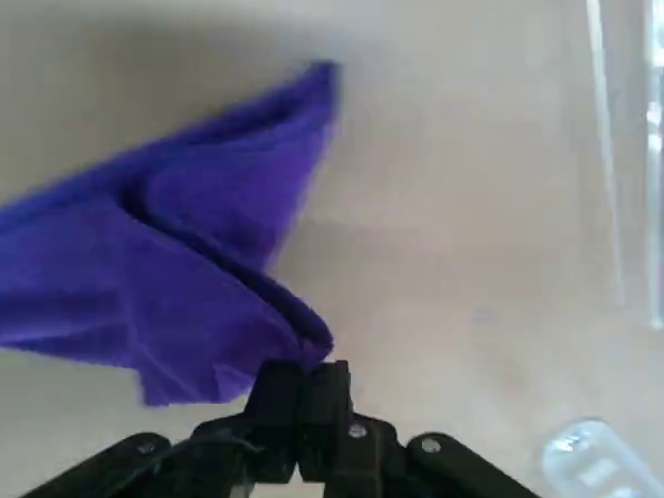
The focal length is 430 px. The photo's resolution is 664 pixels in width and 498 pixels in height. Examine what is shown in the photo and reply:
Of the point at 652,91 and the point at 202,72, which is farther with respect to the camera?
the point at 652,91

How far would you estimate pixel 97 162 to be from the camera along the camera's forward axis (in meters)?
0.201

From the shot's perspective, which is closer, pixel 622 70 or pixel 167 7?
pixel 167 7

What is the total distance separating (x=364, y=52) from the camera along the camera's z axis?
20.9cm

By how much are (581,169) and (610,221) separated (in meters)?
0.063

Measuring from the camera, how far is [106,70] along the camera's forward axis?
0.601 feet

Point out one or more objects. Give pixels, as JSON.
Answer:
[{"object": "purple towel", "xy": [161, 276]}]

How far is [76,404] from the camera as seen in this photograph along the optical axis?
10.49 inches

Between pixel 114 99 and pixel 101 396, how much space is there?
18.5 cm

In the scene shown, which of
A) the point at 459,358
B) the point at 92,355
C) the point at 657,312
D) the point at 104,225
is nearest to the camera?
the point at 104,225

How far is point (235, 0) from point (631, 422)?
0.594 m

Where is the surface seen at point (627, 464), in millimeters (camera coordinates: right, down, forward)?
(298, 217, 429)

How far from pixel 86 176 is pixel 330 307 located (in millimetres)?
159

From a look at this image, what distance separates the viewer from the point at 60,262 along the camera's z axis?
208 mm

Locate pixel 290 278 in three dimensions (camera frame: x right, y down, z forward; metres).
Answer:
(-0.025, 0.018, 0.264)

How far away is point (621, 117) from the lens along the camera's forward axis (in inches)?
10.73

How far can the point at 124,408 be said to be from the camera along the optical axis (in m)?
0.279

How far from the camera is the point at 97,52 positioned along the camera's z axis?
179mm
